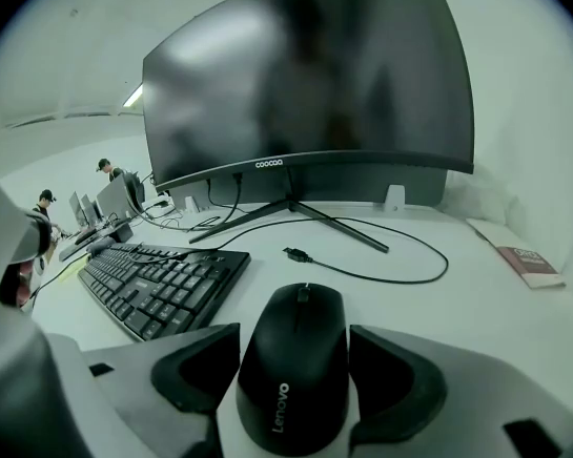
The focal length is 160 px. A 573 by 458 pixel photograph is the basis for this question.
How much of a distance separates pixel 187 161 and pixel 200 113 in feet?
0.29

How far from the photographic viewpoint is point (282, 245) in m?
0.22

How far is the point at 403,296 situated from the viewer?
115 millimetres

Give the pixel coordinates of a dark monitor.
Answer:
(304, 78)

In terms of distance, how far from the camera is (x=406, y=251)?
0.566 feet

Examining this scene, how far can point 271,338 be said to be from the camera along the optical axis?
8.4 centimetres

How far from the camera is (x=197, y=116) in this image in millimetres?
229

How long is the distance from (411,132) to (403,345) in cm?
23.4

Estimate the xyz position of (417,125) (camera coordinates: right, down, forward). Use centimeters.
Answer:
(16.6, -13.8, 15.0)

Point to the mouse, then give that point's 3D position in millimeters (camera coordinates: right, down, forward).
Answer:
(293,366), at (3, 73, 67)

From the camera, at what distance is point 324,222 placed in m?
0.26

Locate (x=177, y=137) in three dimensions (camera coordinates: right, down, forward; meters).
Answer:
(-0.211, -0.181, 0.255)

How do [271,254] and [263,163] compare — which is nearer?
[271,254]

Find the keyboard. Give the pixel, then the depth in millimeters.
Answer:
(161,283), 144 millimeters

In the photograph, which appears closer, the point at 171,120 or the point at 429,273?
the point at 429,273

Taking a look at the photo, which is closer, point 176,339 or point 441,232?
point 176,339

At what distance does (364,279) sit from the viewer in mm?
144

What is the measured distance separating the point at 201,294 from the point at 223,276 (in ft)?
0.09

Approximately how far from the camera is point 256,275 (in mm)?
171

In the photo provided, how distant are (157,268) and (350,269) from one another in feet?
0.77
